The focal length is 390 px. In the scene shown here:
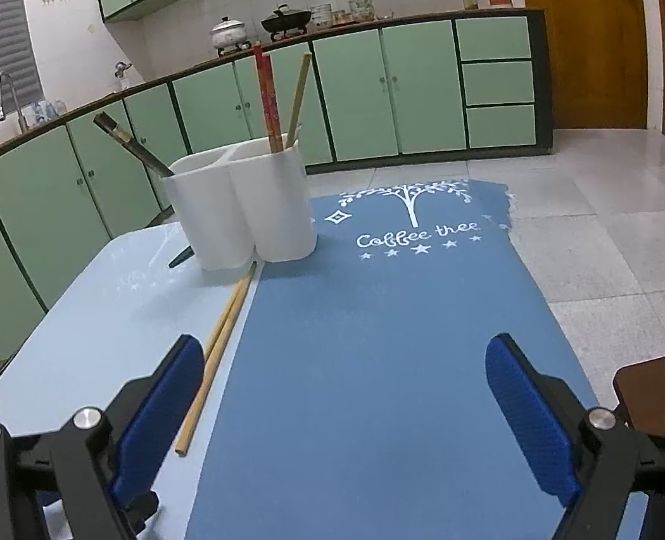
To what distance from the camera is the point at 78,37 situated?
179.4cm

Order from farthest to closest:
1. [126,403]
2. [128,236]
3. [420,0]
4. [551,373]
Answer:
[420,0] > [128,236] > [551,373] > [126,403]

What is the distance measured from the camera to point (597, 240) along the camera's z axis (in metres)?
1.122

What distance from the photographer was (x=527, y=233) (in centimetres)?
126.0

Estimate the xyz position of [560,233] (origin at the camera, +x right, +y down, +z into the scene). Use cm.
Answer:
(81.3, -11.7, 121.0)

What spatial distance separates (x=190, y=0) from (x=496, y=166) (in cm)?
237.4

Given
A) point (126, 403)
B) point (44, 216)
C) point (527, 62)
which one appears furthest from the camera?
point (527, 62)

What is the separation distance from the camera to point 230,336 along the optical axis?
33.5 centimetres

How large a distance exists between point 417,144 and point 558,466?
205.1 centimetres

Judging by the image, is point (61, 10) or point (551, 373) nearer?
point (551, 373)

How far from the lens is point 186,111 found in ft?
7.024

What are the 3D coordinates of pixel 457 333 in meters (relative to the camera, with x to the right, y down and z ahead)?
(0.095, 0.050, 0.283)

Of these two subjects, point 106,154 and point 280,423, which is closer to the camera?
point 280,423

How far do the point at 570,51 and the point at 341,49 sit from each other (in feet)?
4.922

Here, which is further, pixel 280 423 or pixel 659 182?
pixel 659 182

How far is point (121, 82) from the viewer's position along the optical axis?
2.163 meters

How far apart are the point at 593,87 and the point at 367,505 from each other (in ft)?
8.994

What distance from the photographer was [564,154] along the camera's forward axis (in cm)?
176.4

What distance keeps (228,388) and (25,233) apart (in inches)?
59.83

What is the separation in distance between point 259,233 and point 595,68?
259.1cm

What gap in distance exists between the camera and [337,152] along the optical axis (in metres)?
2.089

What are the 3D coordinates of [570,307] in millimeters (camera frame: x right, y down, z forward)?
(655, 116, 925)

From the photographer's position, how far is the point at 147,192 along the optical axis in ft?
6.338
